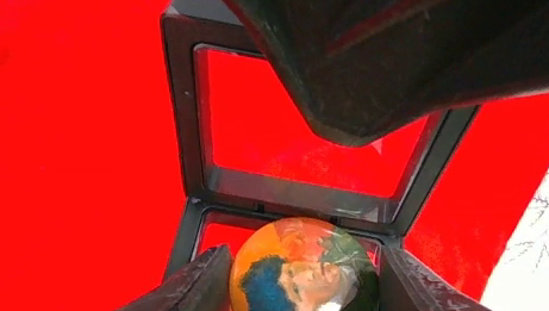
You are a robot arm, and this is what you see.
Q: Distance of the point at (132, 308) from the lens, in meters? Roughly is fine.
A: 0.10
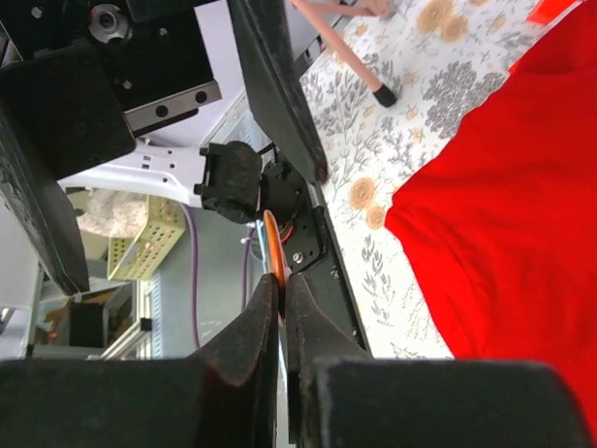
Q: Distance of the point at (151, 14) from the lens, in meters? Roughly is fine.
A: 0.16
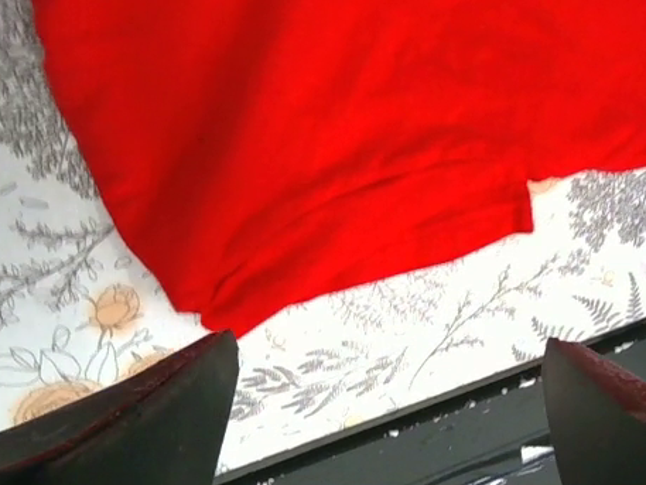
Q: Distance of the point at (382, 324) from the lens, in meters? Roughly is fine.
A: 0.31
